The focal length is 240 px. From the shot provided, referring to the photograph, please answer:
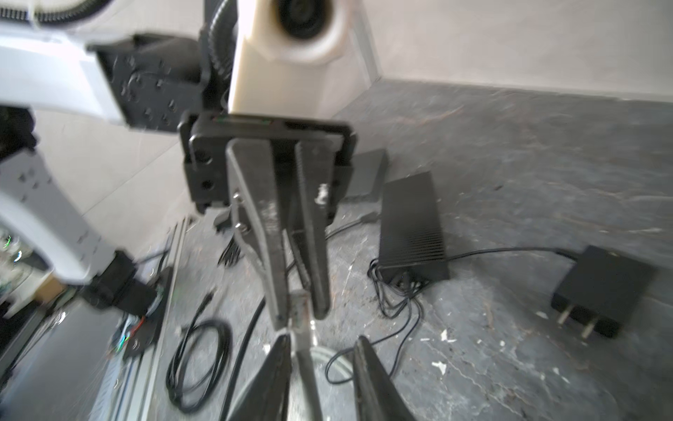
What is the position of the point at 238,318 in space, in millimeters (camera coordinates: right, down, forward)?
(-126, 151, 355)

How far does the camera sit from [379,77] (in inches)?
29.54

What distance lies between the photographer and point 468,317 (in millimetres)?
215

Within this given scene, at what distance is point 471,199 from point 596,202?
0.102 metres

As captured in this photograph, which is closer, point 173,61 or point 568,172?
point 173,61

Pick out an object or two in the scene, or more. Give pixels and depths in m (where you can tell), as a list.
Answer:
- switch (411, 225): 0.272 m
- grey cable (306, 364)
- black power adapter (600, 291): 0.165 m

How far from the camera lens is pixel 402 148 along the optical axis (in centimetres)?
43.1

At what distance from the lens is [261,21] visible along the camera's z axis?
82 millimetres

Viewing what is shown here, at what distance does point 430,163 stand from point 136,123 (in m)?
0.365

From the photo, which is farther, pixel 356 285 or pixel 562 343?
pixel 356 285

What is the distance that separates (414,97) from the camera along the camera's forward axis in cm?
53.9

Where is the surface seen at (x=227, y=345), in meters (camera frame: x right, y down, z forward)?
(-0.132, 0.176, 0.329)

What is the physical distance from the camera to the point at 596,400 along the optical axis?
0.502ft

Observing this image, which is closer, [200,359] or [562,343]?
[562,343]

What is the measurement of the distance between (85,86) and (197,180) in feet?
0.456

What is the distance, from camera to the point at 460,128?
0.387 metres

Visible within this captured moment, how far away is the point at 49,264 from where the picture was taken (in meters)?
0.344

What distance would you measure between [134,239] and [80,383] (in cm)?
39.9
